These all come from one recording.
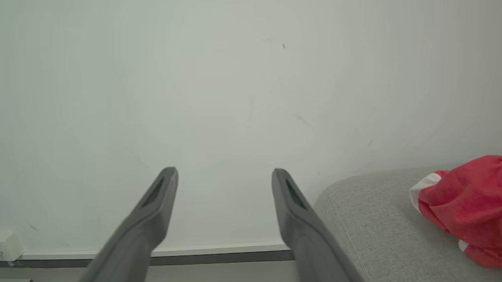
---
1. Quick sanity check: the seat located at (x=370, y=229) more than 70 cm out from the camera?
No
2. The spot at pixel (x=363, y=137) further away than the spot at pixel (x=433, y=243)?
Yes
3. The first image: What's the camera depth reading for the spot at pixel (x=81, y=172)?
About 63.9 cm
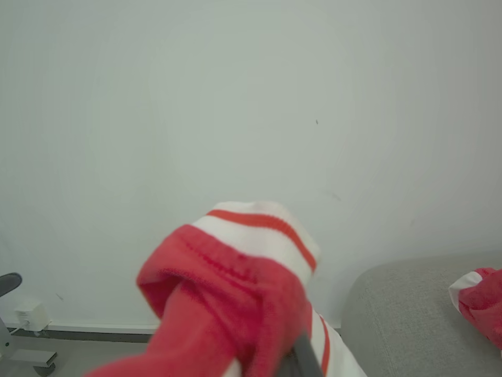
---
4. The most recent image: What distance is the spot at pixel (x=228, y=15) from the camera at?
About 50.8 cm
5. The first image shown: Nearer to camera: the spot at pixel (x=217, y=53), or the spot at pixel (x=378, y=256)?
The spot at pixel (x=378, y=256)
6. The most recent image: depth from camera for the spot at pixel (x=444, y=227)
About 53.7 cm
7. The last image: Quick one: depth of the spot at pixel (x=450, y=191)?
About 51.7 cm
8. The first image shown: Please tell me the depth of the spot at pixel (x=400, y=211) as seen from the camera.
About 35.0 cm
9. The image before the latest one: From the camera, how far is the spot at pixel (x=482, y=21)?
About 49.8 cm
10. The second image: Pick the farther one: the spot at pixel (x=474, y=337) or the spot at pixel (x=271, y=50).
The spot at pixel (x=271, y=50)
